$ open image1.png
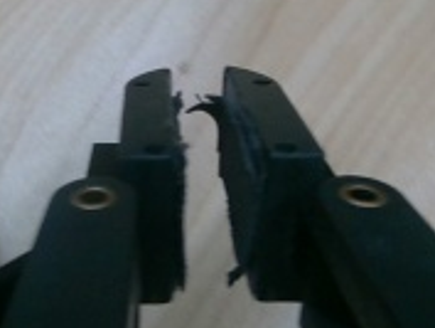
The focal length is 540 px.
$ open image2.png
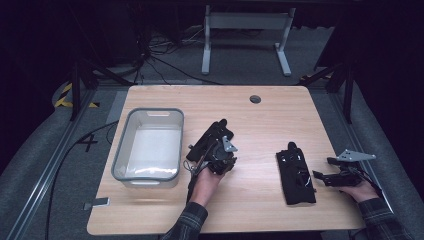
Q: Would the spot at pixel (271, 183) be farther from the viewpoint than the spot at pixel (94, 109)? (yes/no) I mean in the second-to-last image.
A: no
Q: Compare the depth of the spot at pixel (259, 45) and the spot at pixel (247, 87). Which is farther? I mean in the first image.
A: the spot at pixel (259, 45)
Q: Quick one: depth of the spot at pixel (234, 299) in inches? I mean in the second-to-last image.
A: 5.3 inches
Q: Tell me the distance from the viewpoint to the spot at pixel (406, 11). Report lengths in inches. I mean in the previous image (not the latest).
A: 6.7 inches
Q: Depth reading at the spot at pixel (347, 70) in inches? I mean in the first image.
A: 6.3 inches
